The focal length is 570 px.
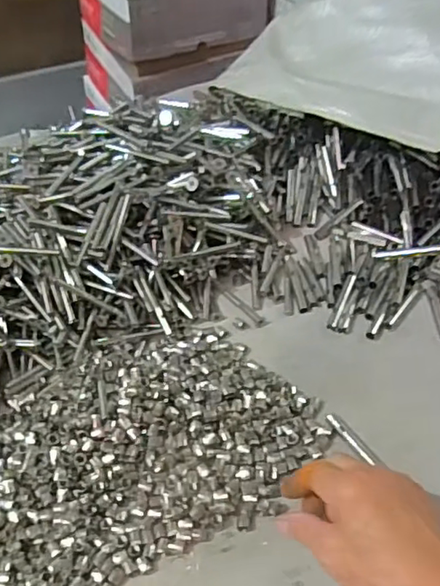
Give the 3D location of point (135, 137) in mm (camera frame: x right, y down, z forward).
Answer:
(-95, -165, 663)

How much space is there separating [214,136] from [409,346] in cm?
33.2

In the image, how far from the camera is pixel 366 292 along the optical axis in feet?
1.900

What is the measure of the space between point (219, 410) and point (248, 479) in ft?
0.219

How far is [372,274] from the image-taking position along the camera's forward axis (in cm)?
59.4

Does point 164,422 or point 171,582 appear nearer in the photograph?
point 171,582

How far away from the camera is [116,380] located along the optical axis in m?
0.503

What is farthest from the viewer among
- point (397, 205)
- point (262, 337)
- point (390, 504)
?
point (397, 205)

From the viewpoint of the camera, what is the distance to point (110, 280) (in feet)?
1.792

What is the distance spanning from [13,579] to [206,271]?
337 mm

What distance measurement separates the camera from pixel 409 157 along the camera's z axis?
0.698 meters

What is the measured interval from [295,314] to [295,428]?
0.140 m

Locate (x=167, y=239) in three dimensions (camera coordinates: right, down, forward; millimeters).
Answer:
(-53, -49, 577)

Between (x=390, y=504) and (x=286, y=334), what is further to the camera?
(x=286, y=334)

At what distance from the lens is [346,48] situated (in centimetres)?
75.3

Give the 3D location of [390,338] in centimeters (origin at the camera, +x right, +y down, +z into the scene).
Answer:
(15.5, 4.5, 54.0)

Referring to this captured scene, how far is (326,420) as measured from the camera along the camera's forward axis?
472 mm

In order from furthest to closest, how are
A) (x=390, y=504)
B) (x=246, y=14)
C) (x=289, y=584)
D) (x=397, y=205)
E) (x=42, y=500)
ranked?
(x=246, y=14)
(x=397, y=205)
(x=42, y=500)
(x=289, y=584)
(x=390, y=504)

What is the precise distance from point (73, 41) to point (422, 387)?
143.2 centimetres

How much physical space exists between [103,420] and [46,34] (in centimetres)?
138.0

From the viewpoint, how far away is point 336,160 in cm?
72.4

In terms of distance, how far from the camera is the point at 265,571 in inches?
15.13

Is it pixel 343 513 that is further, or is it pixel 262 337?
pixel 262 337
